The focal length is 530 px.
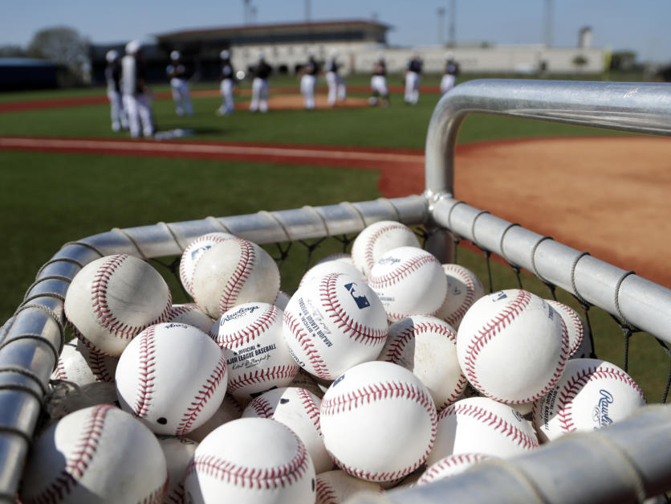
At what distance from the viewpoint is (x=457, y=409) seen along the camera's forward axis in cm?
167

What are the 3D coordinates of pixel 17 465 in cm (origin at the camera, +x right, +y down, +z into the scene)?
(-56, 37, 93)

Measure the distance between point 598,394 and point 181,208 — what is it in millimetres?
5692

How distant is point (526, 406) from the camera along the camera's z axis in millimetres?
1779

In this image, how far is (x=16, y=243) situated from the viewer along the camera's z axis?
18.0 ft

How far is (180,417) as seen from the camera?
5.13ft

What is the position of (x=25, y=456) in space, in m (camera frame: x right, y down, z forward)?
(-0.58, 0.38, 0.99)

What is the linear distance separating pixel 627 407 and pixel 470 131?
12.4 m

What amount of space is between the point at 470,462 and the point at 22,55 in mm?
86749

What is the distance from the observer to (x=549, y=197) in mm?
7008

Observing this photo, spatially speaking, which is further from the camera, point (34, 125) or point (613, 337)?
point (34, 125)

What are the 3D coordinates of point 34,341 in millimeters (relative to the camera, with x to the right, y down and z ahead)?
(-715, 211, 1258)

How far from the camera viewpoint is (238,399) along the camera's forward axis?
1896 millimetres

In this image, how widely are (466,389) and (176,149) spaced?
10.1 metres

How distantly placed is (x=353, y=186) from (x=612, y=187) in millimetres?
3680

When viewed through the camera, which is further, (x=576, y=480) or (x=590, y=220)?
(x=590, y=220)

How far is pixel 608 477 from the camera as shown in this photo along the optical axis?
0.79 meters

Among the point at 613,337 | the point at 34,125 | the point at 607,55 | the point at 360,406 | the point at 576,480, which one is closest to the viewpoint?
the point at 576,480

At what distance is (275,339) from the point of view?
6.09ft

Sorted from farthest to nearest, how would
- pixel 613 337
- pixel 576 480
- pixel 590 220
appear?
pixel 590 220 → pixel 613 337 → pixel 576 480

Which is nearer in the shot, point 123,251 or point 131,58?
point 123,251

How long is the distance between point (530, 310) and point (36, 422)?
137cm

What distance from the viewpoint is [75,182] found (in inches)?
325
